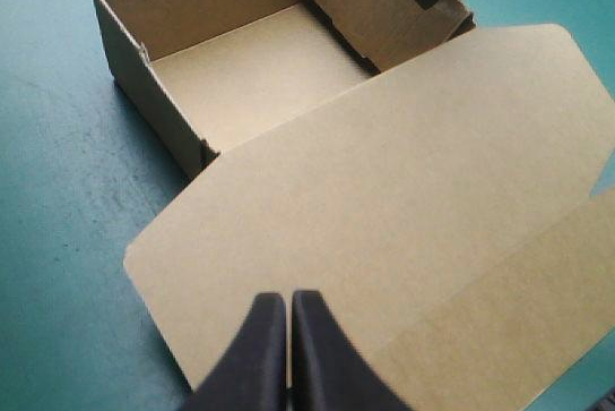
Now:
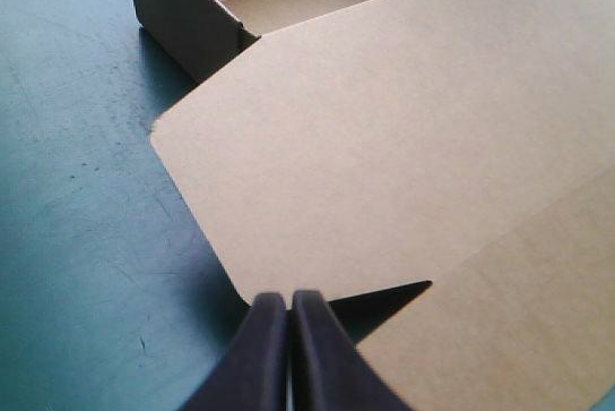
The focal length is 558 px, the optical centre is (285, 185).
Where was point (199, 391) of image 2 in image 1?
on the gripper
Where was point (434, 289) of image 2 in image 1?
hidden
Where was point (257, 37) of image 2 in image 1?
[217, 154]
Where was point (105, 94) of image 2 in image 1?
[80, 165]
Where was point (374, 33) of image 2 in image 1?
[320, 135]
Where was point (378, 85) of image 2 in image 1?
[321, 190]
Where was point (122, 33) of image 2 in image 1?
[93, 91]
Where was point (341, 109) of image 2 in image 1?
[288, 218]
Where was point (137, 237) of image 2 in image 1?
[115, 320]
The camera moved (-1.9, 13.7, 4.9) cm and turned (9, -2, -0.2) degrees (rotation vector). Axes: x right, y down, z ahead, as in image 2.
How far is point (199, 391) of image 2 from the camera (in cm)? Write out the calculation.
Match in image 1: it moves with the camera, so can't triangulate
Estimated depth: about 8.0 cm
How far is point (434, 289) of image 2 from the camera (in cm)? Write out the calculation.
Match in image 1: hidden, so can't triangulate
Estimated depth: about 31.1 cm
